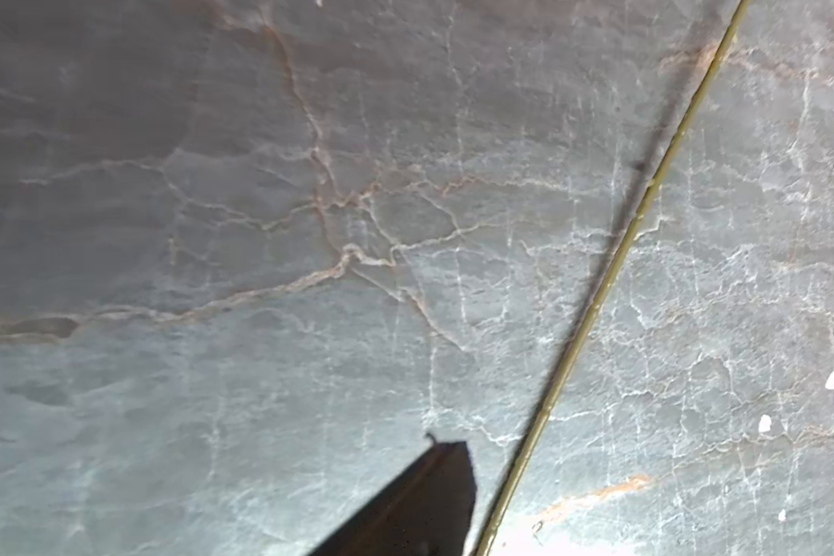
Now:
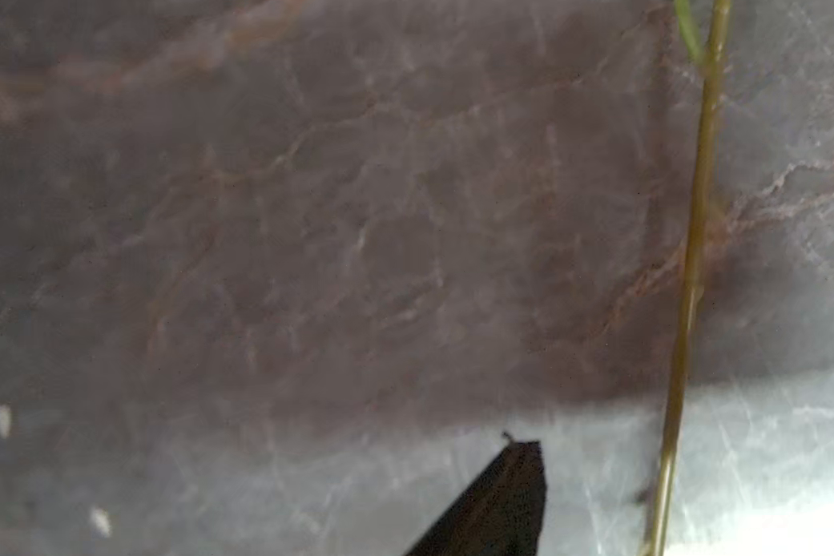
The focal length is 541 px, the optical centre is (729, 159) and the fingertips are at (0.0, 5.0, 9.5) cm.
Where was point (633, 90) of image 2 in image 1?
out of view
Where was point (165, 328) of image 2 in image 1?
out of view
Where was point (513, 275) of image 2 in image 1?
[619, 13]
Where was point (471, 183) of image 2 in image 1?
out of view
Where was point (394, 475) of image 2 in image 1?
[518, 79]
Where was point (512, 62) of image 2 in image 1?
out of view
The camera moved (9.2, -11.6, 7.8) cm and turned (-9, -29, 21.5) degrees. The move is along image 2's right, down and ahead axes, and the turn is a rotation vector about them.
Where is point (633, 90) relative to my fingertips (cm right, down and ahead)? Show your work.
In image 1: out of view, so can't triangulate
Depth ≈ 13.6 cm
Right of the camera = (x − centre x) × depth ÷ focal length = (633 − 729) × 13.6 ÷ 541 = -2.4 cm
Down from the camera = (y − centre y) × depth ÷ focal length = (90 − 159) × 13.6 ÷ 541 = -1.7 cm
From the fingertips = (right, down, depth) − fingertips = (-2.4, -1.7, 13.6) − (0.0, 5.0, 9.5) = (-2.4, -6.7, 4.1) cm
If I closed now, would that point be between the fingertips? no
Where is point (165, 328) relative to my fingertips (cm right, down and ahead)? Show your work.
In image 1: out of view, so can't triangulate
Depth ≈ 12.1 cm
Right of the camera ≈ -12.7 cm
Down from the camera ≈ 3.5 cm
From the fingertips = (right, down, depth) − fingertips = (-12.7, 3.5, 12.1) − (0.0, 5.0, 9.5) = (-12.7, -1.5, 2.6) cm
If I closed now, would that point be between the fingertips? no
